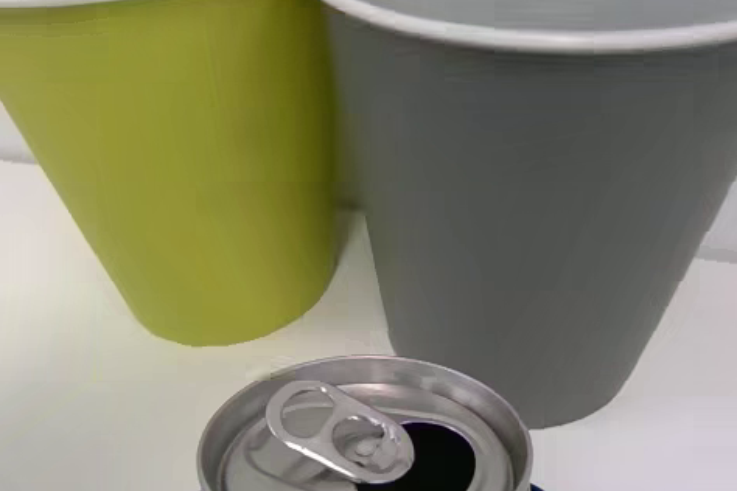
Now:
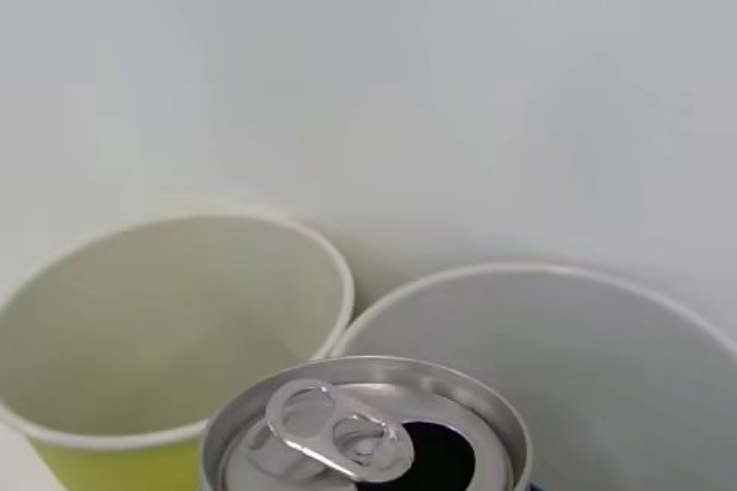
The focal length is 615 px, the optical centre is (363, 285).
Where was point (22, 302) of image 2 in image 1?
out of view
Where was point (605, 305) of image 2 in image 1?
out of view
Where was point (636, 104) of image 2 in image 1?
out of view
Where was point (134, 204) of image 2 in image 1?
out of view
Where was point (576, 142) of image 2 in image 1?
out of view
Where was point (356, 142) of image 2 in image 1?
out of view
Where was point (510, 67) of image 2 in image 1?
out of view
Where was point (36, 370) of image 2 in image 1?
out of view
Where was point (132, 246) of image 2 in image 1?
out of view
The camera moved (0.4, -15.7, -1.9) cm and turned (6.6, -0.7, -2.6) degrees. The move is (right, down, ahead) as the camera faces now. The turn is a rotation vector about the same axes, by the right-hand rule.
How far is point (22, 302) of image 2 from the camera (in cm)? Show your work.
In image 1: out of view, so can't triangulate
Estimated depth ≈ 36.5 cm
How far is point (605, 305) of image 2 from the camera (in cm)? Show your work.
In image 1: out of view, so can't triangulate
Estimated depth ≈ 33.3 cm
